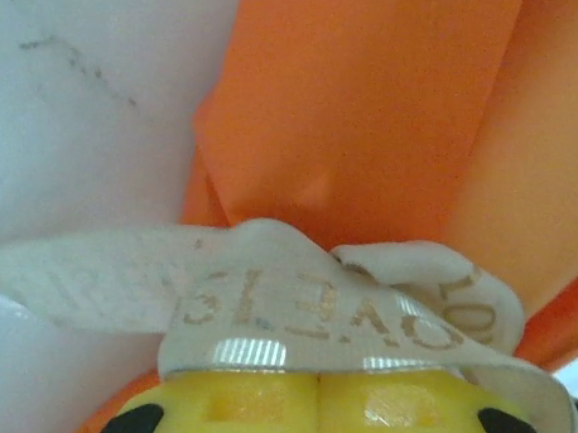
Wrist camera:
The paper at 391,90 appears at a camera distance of 8 cm.
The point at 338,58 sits 8 cm from the camera.
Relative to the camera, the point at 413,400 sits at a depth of 7 cm.
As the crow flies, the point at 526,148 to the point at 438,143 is 2 cm.
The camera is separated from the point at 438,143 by 8 cm.
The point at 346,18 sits 8 cm from the camera.
